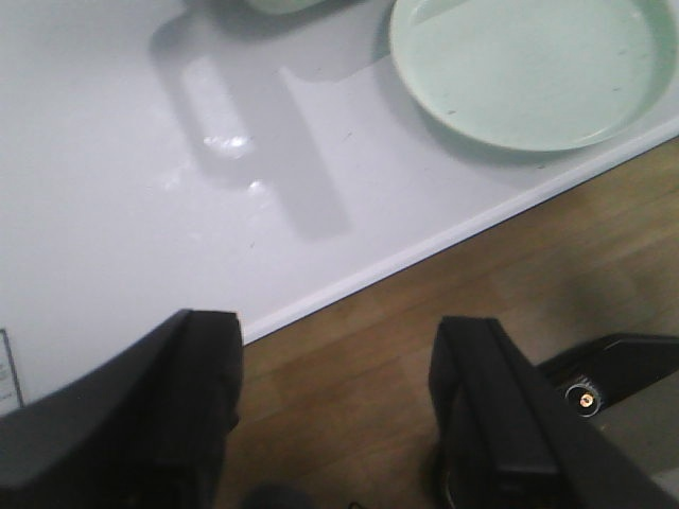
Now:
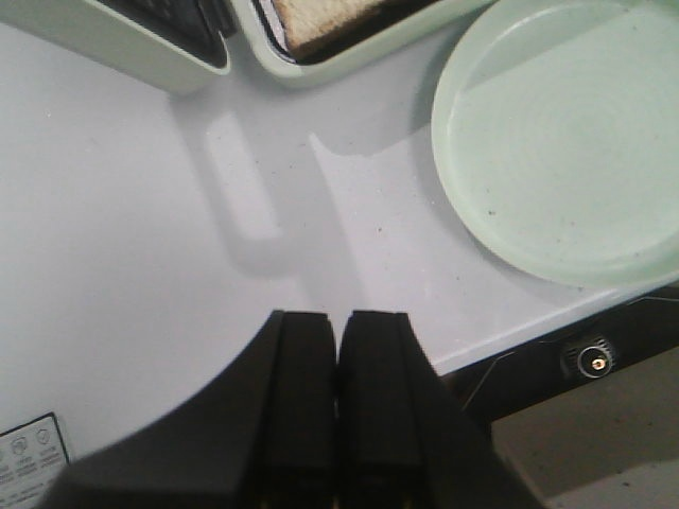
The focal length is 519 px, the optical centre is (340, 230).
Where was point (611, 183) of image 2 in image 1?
[553, 80]
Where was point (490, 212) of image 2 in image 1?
[450, 111]
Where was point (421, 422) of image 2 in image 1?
on the gripper
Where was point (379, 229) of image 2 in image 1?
[348, 139]
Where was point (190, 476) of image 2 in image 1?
on the gripper
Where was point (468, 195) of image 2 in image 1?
[428, 98]
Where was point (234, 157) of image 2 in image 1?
[211, 90]
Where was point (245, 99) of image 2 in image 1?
[222, 43]
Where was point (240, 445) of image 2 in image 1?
on the gripper
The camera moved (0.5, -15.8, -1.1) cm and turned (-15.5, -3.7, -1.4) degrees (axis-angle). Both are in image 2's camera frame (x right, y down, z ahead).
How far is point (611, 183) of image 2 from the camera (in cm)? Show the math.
In image 1: (553, 80)
Lens distortion: small
Without the rotation = (553, 80) rotated by (15.5, 3.7, 1.4) degrees = (630, -91)
Parallax in y = -91 - 183 = -274 px
Pixels from centre = -91 - 230 = -321 px
Depth = (focal length * move down - pixels from centre * move ahead) / parallax = (519 * (-15.8) - (-321) * (-1.1)) / (-274) = (-8200.2 - 353.1) / (-274) = -8553.3 / (-274) = 31.2 cm
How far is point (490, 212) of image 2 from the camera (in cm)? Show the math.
In image 1: (450, 111)
Lens distortion: small
Without the rotation = (450, 111) rotated by (15.5, 3.7, 1.4) degrees = (505, -51)
Parallax in y = -51 - 212 = -263 px
Pixels from centre = -51 - 230 = -281 px
Depth = (focal length * move down - pixels from centre * move ahead) / parallax = (519 * (-15.8) - (-281) * (-1.1)) / (-263) = (-8200.2 - 309.1) / (-263) = -8509.3 / (-263) = 32.4 cm
